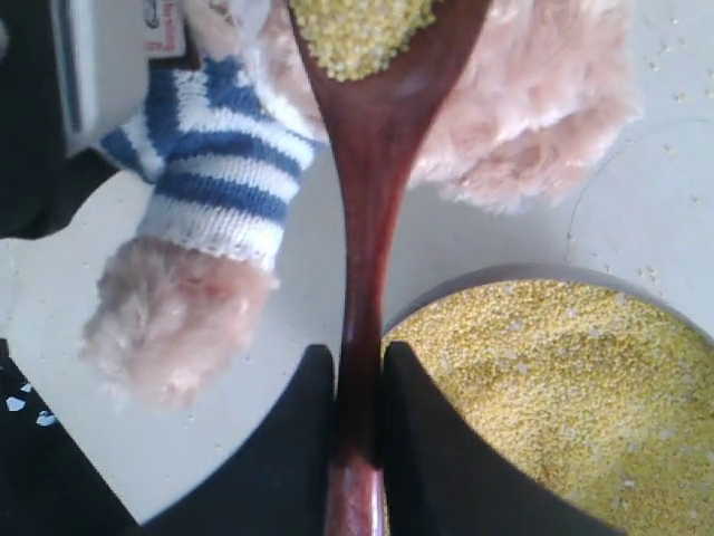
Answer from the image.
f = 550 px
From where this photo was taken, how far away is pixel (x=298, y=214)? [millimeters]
The depth is 273mm.
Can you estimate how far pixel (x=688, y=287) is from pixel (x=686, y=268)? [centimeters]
Just about 0.8cm.
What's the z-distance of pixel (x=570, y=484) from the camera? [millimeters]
It's about 216mm away.
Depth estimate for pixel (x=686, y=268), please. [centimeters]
The depth is 23.2cm.
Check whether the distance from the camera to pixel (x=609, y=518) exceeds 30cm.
no
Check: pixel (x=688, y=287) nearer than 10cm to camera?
no
